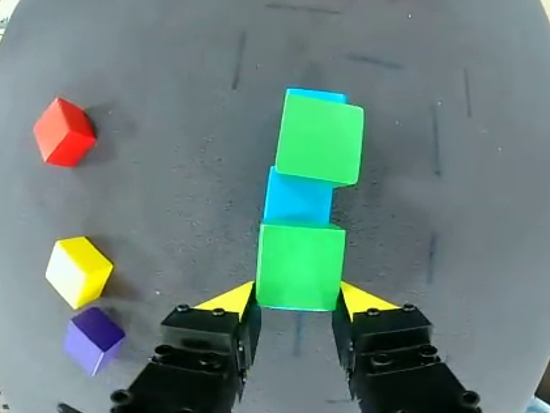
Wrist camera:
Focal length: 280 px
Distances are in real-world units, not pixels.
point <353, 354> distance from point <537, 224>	20.3 cm
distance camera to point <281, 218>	12.2 cm
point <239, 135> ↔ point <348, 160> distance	7.7 cm
